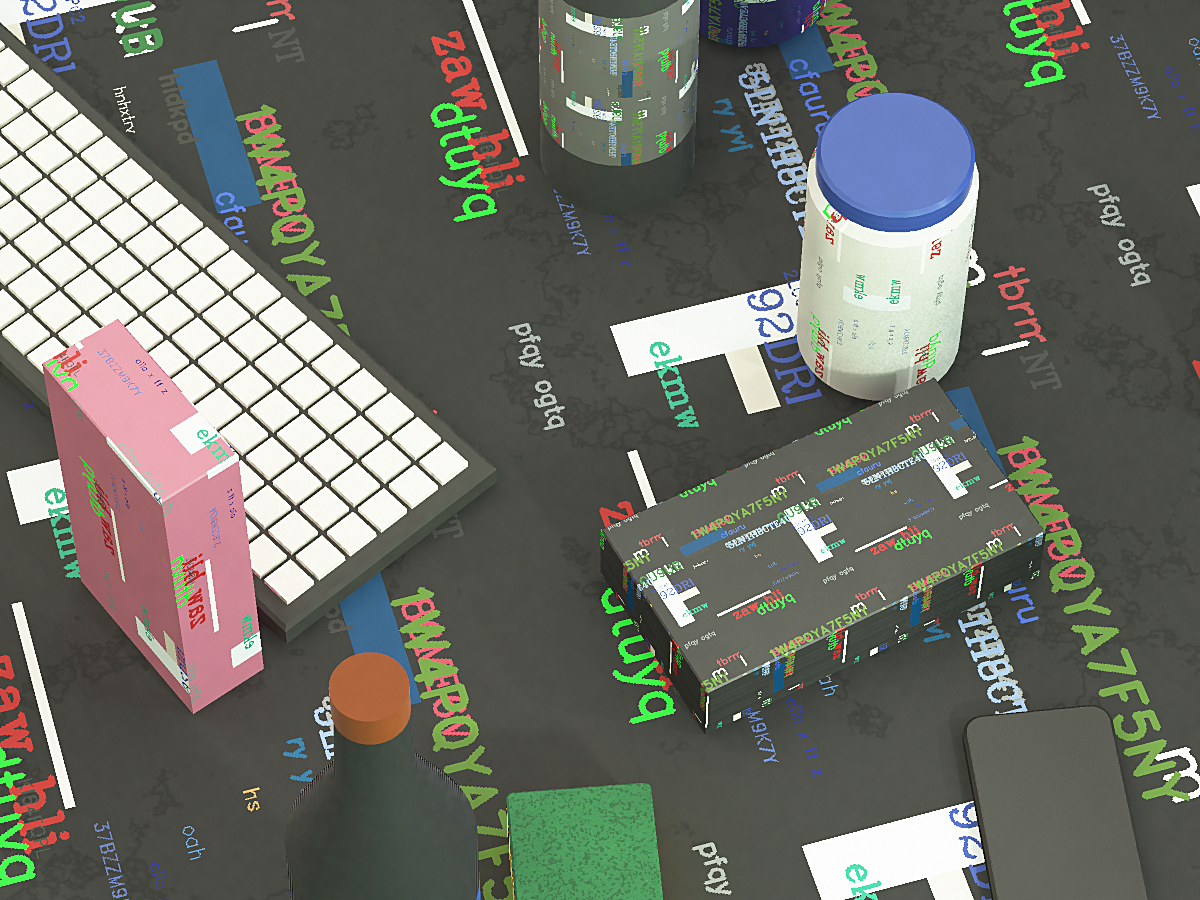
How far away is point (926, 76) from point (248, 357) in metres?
0.377

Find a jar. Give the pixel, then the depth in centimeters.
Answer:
(886, 245), 192.9 centimeters

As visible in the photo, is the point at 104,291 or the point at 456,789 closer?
the point at 456,789

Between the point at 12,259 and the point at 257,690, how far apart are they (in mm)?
263

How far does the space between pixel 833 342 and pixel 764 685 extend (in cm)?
17.8

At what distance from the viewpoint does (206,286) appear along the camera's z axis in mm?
2052

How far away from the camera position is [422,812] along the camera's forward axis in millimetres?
1655

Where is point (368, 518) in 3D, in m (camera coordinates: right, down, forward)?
(-0.106, 0.032, 1.979)

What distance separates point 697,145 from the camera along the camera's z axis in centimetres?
212.2

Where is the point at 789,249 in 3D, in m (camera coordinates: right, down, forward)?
(0.092, -0.097, 2.086)

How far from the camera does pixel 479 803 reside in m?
1.914

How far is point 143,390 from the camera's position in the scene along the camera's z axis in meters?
1.826

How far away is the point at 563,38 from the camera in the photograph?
6.565 feet

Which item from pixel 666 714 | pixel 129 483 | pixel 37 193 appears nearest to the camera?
pixel 129 483

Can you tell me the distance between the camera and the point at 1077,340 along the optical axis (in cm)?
205.7

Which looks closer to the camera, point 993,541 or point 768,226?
point 993,541

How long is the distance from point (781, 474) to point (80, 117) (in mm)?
405

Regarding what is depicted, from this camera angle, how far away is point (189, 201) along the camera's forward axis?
208.4 cm
